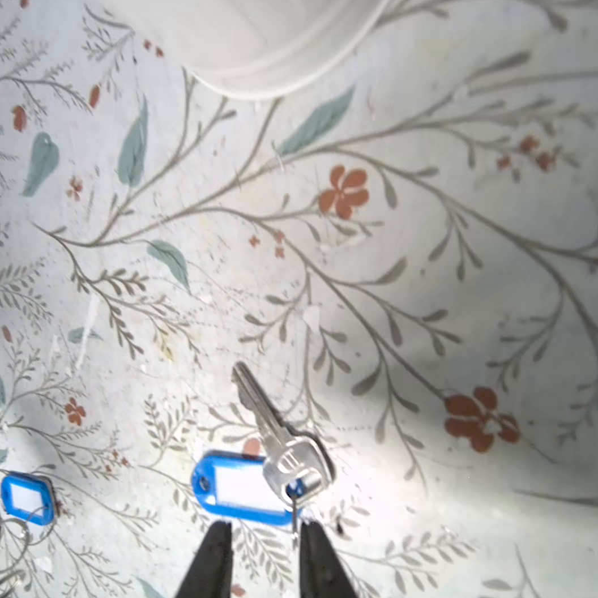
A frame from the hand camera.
Q1. What left-right shift would put the TCP in line with the blue plastic-tagged key @ (230, 487)?
A1. Left 13 millimeters.

Q2. Tell me the distance from the camera to the blue plastic-tagged key @ (230, 487).
A: 155 millimeters
B: 38 millimeters
C: 76 millimeters
D: 314 millimeters
A2. A

